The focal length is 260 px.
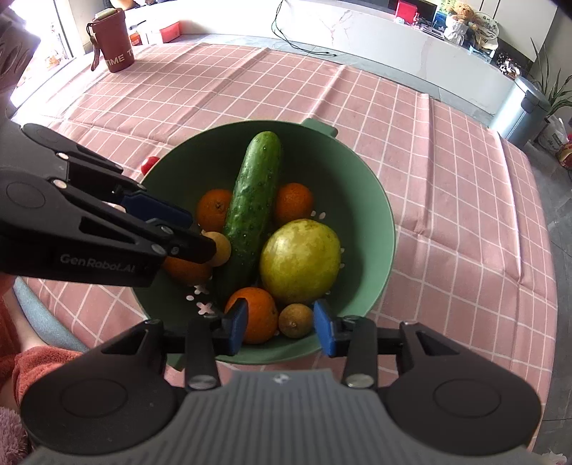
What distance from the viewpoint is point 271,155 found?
0.207 metres

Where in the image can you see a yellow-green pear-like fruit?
(300, 261)

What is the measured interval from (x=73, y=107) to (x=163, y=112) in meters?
0.273

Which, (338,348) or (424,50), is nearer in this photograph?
(338,348)

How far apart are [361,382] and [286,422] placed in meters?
0.022

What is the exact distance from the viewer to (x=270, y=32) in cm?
131.4

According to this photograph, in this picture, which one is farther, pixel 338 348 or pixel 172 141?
pixel 172 141

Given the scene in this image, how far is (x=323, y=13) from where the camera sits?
1102 millimetres

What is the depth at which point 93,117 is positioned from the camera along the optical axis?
0.356 metres

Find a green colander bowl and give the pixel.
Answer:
(378, 200)

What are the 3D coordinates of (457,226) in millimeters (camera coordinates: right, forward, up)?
(208, 270, 17)

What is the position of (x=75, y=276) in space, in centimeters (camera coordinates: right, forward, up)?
(-7.3, 7.3, -1.3)

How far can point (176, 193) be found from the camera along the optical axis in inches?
8.56

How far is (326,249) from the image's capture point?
0.189 metres

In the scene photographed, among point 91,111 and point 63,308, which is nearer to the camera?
point 63,308

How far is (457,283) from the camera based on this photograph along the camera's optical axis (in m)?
0.237

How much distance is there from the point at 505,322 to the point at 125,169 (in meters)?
0.500

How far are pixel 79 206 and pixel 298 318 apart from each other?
15.0 cm

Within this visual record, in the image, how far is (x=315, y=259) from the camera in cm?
18.4

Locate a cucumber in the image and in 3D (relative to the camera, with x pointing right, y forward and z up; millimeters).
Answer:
(254, 193), at (-21, 201, 36)

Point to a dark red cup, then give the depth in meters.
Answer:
(113, 44), 0.380 meters

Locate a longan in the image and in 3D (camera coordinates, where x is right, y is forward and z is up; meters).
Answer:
[294,319], at (0.008, 0.181, -0.055)
